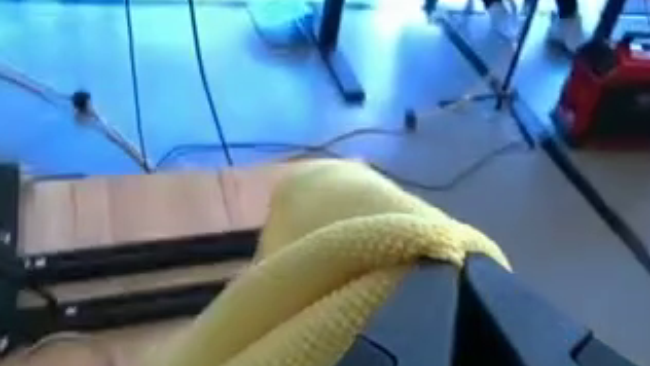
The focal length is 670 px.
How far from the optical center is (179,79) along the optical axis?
2.48m

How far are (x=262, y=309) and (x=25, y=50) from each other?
2605mm

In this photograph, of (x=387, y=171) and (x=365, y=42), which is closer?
(x=387, y=171)

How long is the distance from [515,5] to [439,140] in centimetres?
128.1

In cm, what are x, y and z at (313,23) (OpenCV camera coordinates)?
(-4.1, -69.8, 293.4)

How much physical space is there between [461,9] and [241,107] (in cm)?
142.5

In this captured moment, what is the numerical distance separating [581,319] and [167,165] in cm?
129.7

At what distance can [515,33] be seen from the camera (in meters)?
3.10

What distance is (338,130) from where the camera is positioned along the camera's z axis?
237.5 cm

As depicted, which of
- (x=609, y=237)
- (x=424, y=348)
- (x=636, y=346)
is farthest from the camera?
(x=609, y=237)

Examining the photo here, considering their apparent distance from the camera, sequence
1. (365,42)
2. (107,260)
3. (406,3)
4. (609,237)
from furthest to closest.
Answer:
(406,3) → (365,42) → (609,237) → (107,260)

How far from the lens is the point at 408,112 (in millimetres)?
2536

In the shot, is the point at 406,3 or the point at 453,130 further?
the point at 406,3

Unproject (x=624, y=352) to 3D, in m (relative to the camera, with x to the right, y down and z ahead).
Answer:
(0.810, 0.460, 1.732)

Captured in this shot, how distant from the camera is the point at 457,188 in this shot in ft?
7.24

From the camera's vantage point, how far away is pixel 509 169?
2.33 meters

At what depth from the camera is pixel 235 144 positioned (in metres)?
2.22

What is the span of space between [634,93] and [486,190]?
0.72 meters

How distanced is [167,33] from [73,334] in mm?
2324

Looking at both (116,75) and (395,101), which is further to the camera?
(395,101)

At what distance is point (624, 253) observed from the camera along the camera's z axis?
206.1cm

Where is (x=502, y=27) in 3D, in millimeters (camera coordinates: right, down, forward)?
(867, -754, 3152)

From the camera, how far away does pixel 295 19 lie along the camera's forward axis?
9.684ft
